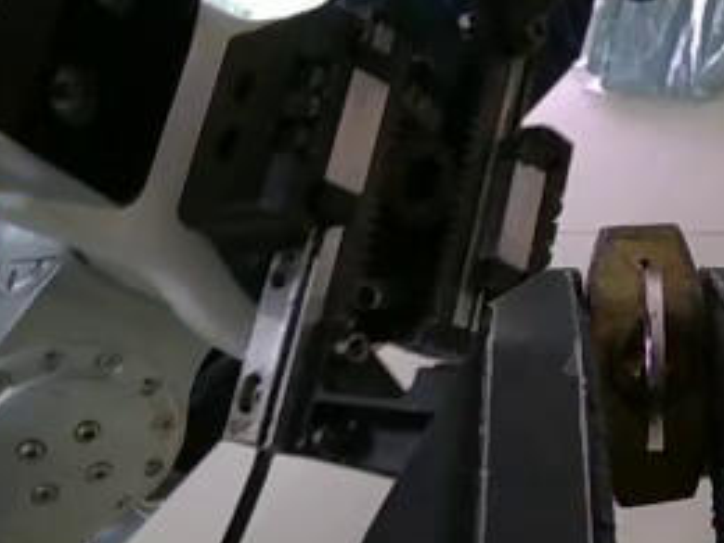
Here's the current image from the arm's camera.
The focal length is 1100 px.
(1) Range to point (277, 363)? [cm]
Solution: 16.4
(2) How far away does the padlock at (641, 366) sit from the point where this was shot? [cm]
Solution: 9.1
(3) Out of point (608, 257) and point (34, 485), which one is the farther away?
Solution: point (34, 485)
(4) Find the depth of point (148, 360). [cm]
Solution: 22.8
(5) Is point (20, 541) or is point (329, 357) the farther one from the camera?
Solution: point (20, 541)
